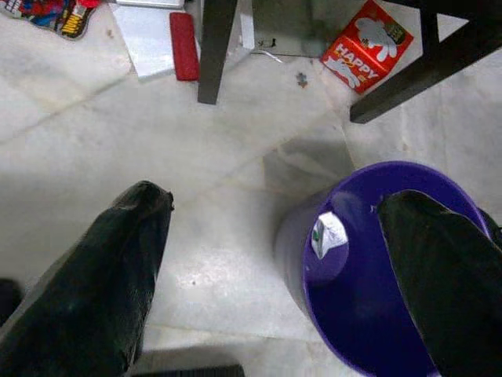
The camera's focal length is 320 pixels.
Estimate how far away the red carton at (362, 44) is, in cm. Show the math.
Physical size ≈ 12.2 cm
Endpoints: (344, 29), (390, 69)
Apparent size = √((390 - 344)² + (69 - 29)²) = 61 px
Depth = focal length · physical size / apparent size = 320 · 12.2 / 61 = 64.0 cm
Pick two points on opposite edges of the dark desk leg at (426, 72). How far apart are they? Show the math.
Physical size ≈ 4.9 cm
Endpoints: (418, 58), (433, 84)
Apparent size = √((433 - 418)² + (84 - 58)²) = 30 px
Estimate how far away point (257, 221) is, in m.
0.641
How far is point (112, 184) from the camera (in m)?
0.590
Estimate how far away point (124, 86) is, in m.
0.608
